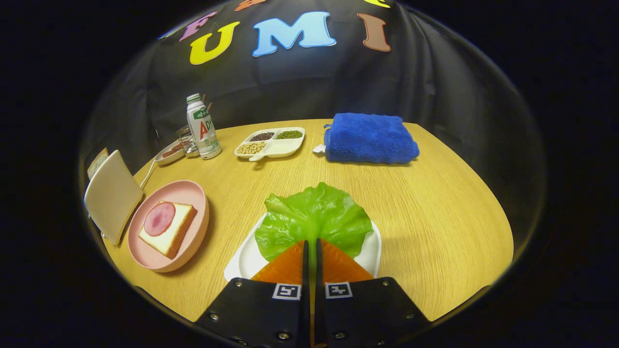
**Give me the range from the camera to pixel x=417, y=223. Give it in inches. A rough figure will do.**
around 7 in

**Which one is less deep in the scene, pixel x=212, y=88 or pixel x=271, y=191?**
pixel x=271, y=191

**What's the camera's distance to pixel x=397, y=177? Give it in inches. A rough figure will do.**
around 10 in

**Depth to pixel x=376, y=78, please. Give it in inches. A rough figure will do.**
around 19 in

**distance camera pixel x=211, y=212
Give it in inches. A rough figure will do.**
around 8 in

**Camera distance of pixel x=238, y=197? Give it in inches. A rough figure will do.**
around 9 in

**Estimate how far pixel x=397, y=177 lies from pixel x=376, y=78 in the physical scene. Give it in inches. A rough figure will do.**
around 22 in

